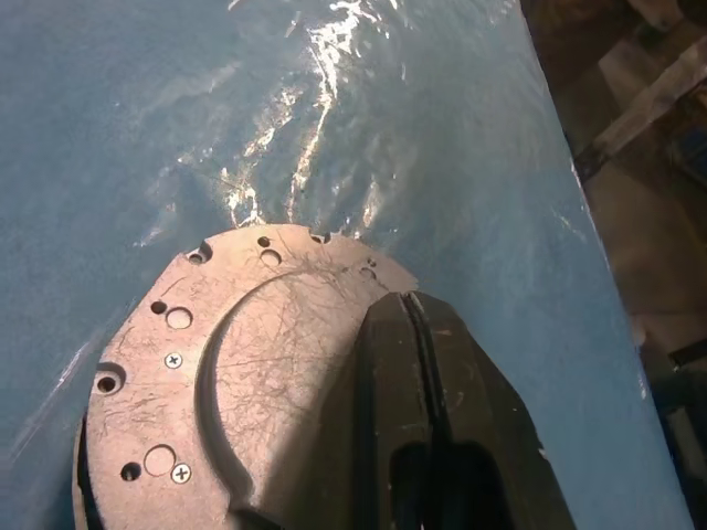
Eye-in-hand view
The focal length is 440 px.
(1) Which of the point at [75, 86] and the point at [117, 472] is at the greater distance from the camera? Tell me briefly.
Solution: Farther: the point at [75, 86]
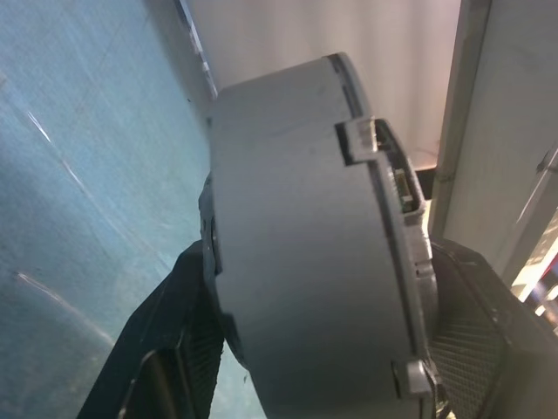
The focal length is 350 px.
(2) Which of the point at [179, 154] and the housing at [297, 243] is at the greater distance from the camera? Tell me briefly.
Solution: Farther: the point at [179, 154]
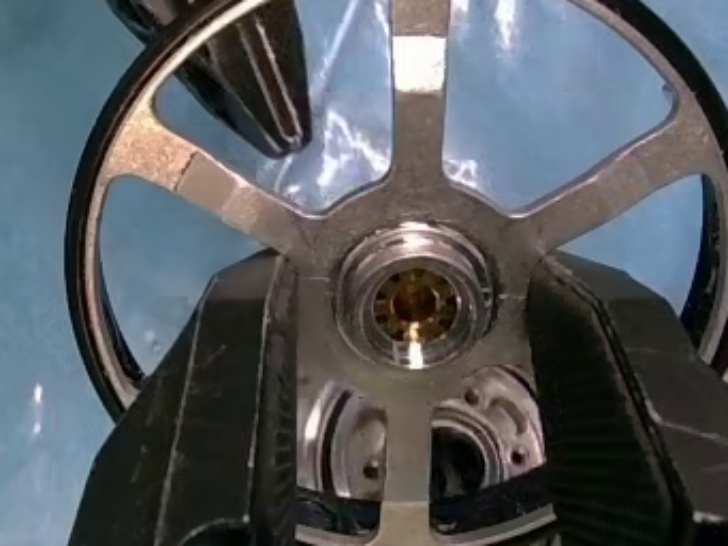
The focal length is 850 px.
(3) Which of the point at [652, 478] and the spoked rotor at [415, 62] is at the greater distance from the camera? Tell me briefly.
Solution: Farther: the spoked rotor at [415, 62]
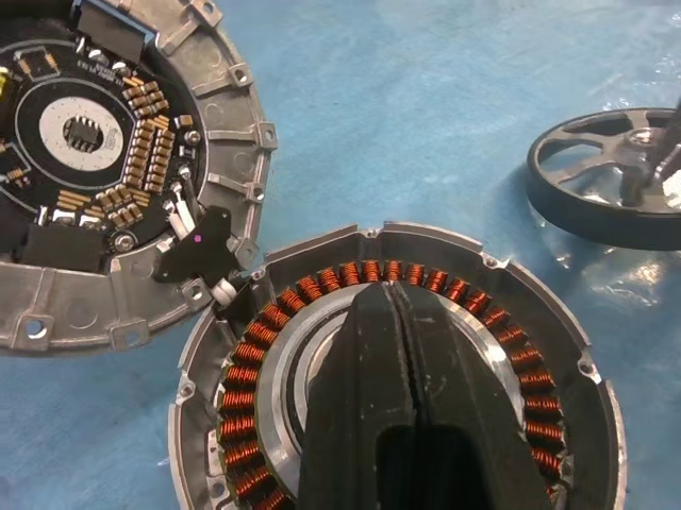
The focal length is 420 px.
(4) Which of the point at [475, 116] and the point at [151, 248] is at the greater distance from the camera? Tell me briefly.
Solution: Farther: the point at [475, 116]
